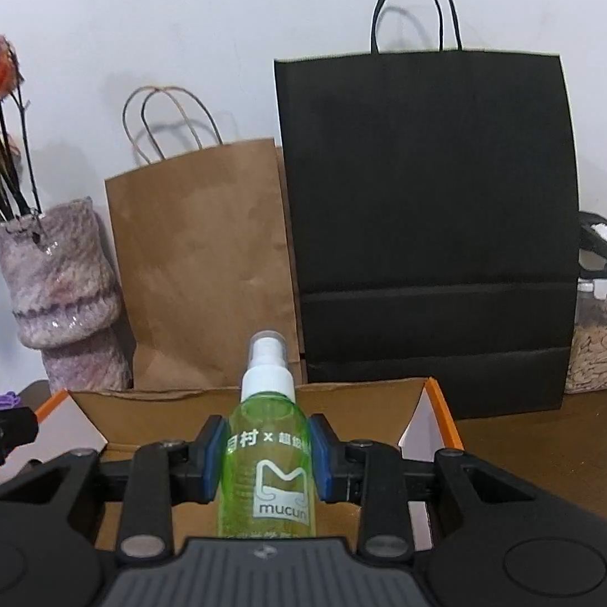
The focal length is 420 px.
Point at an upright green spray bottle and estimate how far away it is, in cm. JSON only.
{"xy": [269, 454], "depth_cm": 11.3}
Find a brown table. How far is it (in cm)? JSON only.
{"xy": [572, 460], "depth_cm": 25.9}
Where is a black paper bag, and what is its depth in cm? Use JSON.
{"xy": [430, 236], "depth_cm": 30.6}
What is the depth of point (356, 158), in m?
0.300
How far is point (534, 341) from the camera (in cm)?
31.1
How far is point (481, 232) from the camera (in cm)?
29.4
